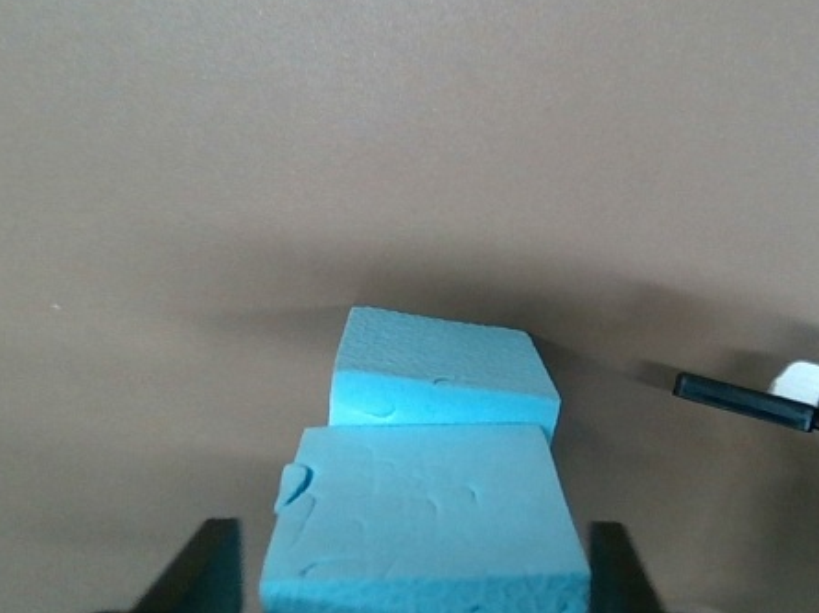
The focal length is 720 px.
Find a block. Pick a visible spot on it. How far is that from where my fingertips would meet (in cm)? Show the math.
Where the fingertips would meet: at (415, 548), depth ≈ 16.4 cm
Block: at (424, 588), depth ≈ 12.2 cm
Ahead = object depth - fingertip depth = 12.2 - 16.4 = -4.2 cm
Right of the fingertips ≈ 0.4 cm
Down from the fingertips ≈ -0.9 cm
Total distance = sqrt(ahead^2 + right^2 + down^2) = sqrt((-4.2)^2 + 0.4^2 + (-0.9)^2) = 4.3 cm
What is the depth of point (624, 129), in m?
0.226
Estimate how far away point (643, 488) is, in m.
0.258
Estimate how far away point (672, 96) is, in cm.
22.5
